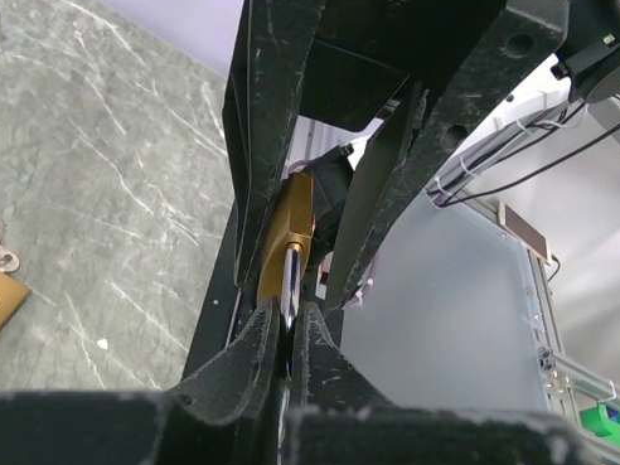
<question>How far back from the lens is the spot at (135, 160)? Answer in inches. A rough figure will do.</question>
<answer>The depth is 21 in.</answer>
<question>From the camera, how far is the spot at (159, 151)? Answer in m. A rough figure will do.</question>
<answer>Estimated at 0.56 m.</answer>
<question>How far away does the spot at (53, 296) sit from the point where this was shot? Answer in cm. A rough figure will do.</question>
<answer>41 cm, roughly.</answer>
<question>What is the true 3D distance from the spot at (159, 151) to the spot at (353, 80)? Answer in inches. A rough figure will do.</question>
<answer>It's about 17 in.</answer>
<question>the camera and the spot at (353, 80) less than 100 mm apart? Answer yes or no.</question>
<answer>no</answer>
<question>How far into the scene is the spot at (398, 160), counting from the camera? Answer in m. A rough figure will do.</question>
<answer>It's roughly 0.16 m from the lens.</answer>
